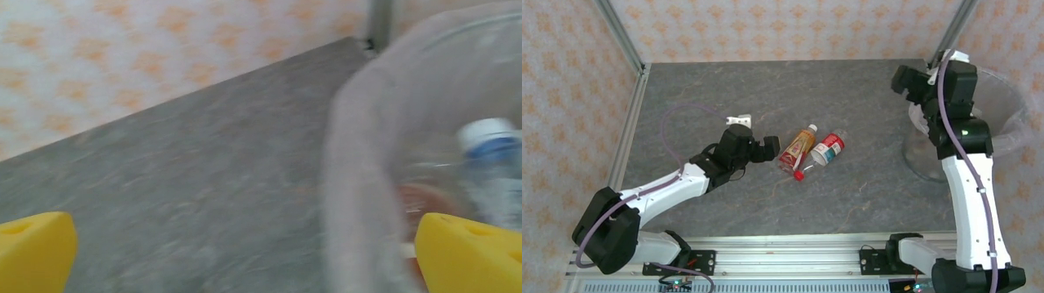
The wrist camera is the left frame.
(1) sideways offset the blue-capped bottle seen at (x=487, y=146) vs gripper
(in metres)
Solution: 0.175m right or so.
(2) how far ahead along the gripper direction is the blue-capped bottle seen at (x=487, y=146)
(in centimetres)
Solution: About 13.8cm along the axis.
